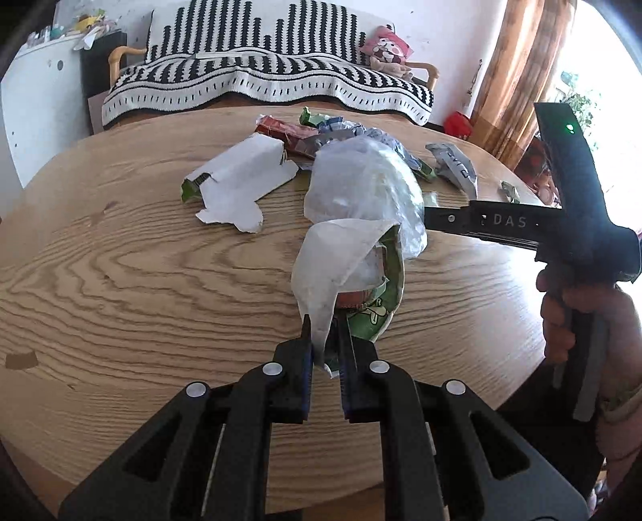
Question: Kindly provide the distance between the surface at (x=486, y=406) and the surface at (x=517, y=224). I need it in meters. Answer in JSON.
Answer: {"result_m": 0.09}

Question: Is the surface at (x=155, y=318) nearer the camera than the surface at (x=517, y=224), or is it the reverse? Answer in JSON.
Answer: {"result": "surface at (x=517, y=224)"}

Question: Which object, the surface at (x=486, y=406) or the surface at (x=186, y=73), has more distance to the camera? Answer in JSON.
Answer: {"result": "surface at (x=186, y=73)"}

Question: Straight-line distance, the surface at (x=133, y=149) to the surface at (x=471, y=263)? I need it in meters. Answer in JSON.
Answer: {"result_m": 0.44}

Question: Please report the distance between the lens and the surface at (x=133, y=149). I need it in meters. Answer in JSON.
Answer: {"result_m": 0.24}

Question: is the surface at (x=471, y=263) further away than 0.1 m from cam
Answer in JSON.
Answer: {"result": true}

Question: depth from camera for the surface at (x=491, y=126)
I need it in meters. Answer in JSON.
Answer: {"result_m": 1.59}

